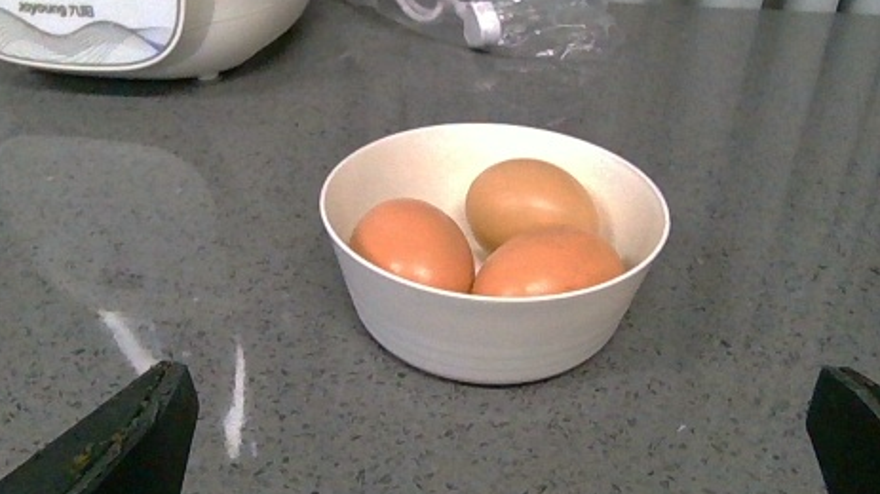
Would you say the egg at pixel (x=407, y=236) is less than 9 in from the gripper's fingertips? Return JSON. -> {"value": true}
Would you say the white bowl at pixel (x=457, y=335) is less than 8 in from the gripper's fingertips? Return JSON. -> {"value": true}
